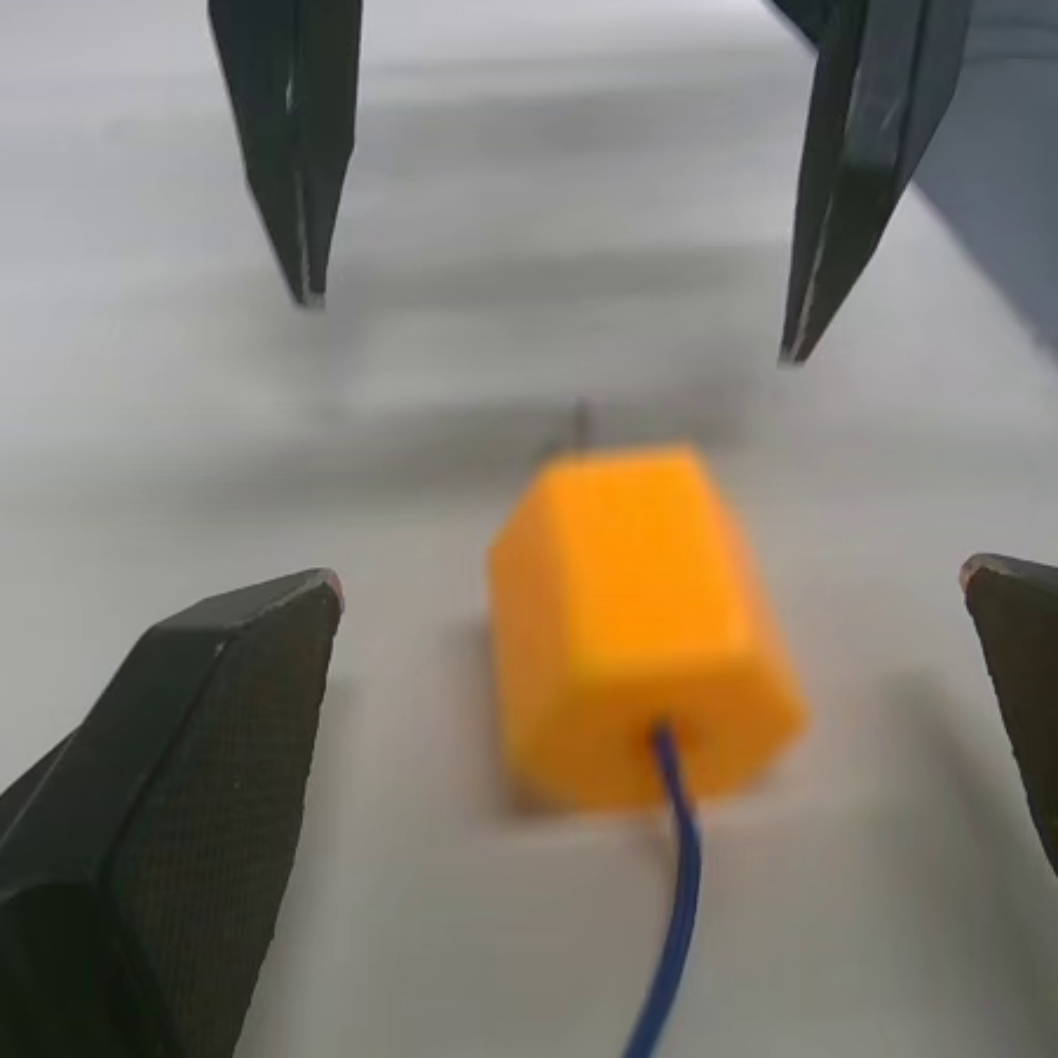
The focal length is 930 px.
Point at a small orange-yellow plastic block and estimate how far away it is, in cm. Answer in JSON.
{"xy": [634, 627], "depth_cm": 9.3}
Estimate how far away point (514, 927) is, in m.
0.095
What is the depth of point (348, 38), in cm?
14.2
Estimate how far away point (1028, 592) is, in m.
0.087
